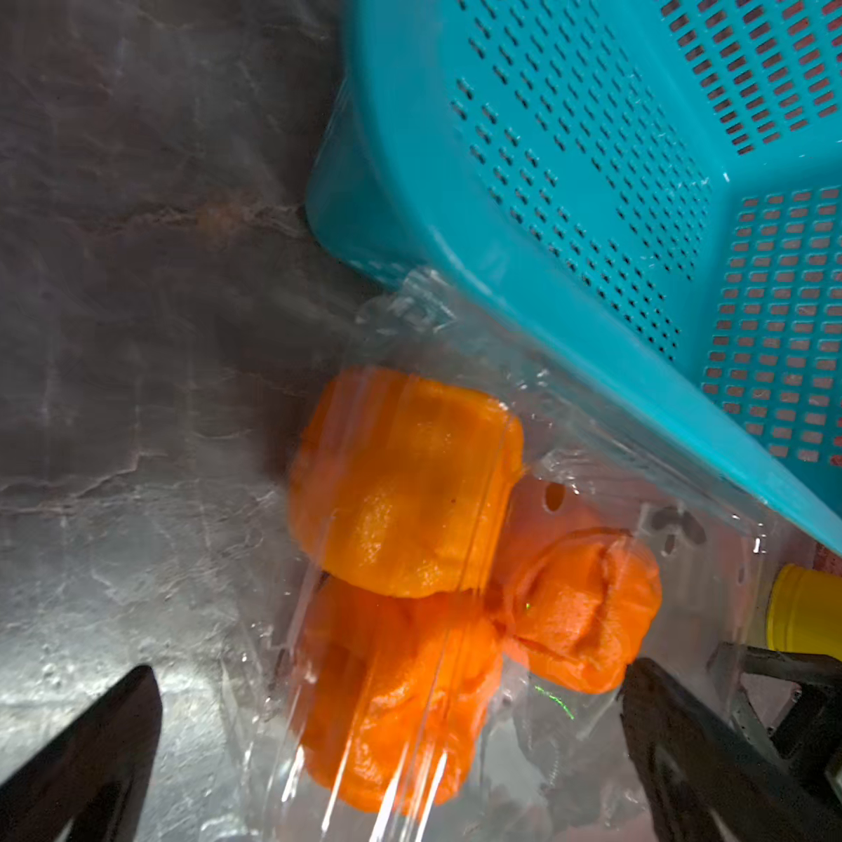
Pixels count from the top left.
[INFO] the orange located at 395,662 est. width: 0.059 m
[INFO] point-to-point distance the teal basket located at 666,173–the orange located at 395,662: 0.307 m
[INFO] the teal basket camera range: 0.288 m
